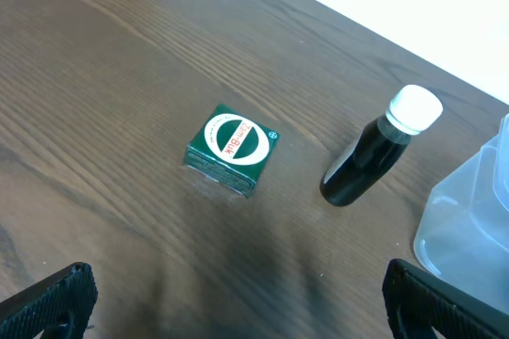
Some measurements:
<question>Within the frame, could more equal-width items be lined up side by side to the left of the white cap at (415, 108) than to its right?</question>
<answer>yes</answer>
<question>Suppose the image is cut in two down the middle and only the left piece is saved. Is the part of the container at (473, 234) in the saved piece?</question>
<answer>no</answer>
